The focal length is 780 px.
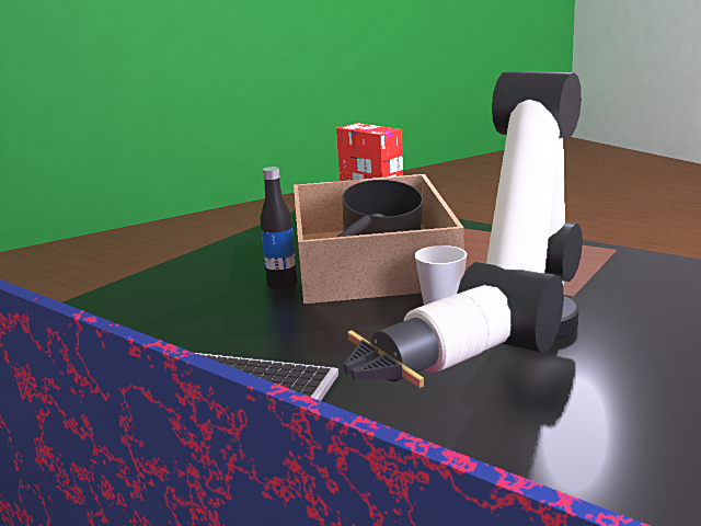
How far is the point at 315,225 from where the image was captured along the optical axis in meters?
1.79

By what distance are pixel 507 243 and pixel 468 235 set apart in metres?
0.79

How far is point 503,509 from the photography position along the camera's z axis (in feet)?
2.05

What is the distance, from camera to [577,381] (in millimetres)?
1112

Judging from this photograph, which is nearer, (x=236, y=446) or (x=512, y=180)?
(x=236, y=446)

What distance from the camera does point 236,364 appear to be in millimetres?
1193

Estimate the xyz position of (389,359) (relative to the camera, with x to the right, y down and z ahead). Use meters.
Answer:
(0.041, 0.102, 0.815)

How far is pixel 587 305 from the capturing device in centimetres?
135.1

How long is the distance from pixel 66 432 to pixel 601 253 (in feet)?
3.47

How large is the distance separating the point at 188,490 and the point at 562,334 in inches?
24.86

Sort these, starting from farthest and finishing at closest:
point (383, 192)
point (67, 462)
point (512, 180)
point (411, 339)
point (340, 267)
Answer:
1. point (383, 192)
2. point (340, 267)
3. point (67, 462)
4. point (512, 180)
5. point (411, 339)

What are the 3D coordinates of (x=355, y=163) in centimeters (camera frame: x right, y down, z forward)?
(1.2, -23.5, 184.0)

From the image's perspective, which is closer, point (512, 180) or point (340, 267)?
point (512, 180)

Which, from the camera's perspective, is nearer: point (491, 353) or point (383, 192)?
point (491, 353)

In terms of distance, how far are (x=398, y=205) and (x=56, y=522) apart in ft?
3.04

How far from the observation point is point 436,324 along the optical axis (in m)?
0.83

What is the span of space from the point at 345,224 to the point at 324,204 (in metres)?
0.16

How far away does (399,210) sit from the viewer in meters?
1.73

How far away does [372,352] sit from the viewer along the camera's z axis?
32.64 inches

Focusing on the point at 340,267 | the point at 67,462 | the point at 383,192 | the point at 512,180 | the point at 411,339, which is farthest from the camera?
the point at 383,192

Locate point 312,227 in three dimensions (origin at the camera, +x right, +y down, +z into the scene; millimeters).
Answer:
(-87, -82, 1790)

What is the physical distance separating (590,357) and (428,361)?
44.2 cm

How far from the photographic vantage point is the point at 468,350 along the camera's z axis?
0.86 metres
